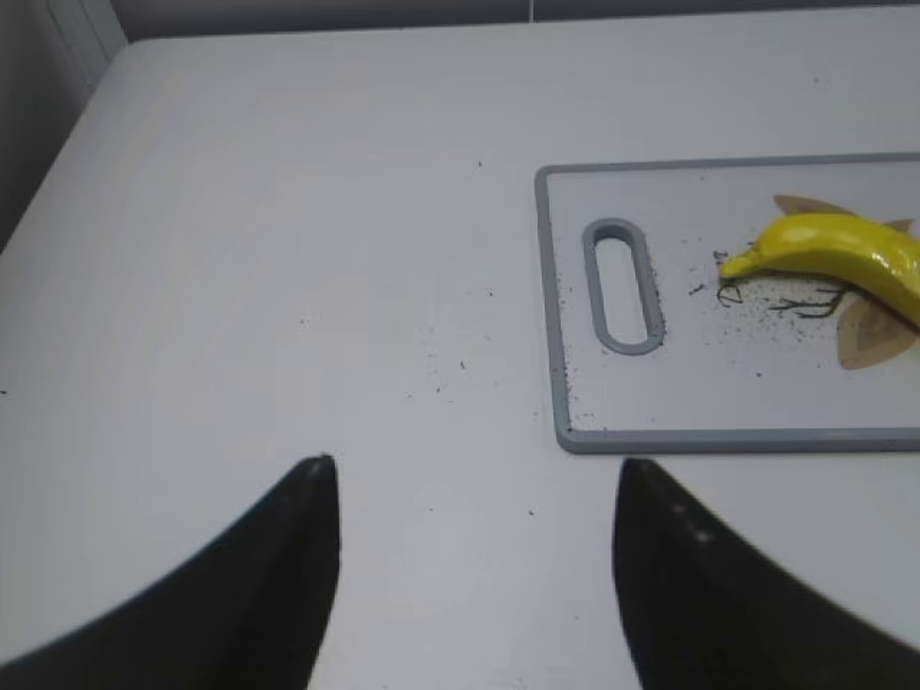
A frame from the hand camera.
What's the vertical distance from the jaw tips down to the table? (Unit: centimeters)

About 22.6 cm

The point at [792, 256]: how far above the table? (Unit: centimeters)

About 2.3 cm

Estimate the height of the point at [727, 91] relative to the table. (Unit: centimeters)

About 0.0 cm

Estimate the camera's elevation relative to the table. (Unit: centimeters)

About 34.0 cm

